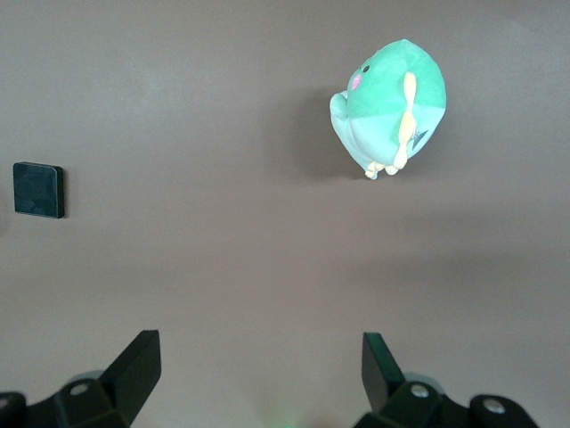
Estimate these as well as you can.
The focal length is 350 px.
In terms of distance to the camera, which is greater: the spot at pixel column 175, row 262 or the spot at pixel column 137, row 344?
The spot at pixel column 175, row 262.
does the spot at pixel column 215, row 343 sit closer to the lens than the spot at pixel column 254, row 105 does
Reply YES or NO.
NO.
Straight-line distance, the spot at pixel column 248, row 42 to the spot at pixel column 137, row 344? Say it as you would aloud.
Forty-seven centimetres.
